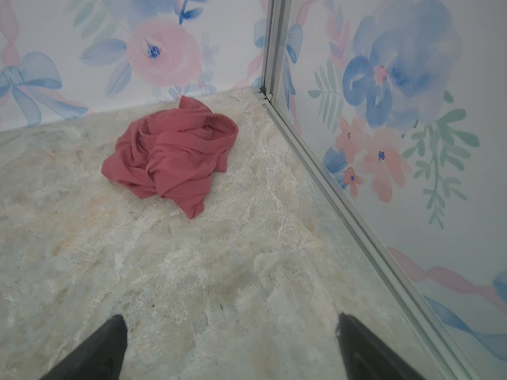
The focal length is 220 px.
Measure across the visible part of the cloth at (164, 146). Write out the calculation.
Physical size ≈ 15.6 cm
Edge pixels: (129, 125), (212, 174)
Apparent size = sqrt((212 - 129)^2 + (174 - 125)^2) = 96 px
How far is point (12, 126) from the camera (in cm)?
45.8
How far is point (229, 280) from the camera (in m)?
0.272
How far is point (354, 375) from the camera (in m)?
0.083
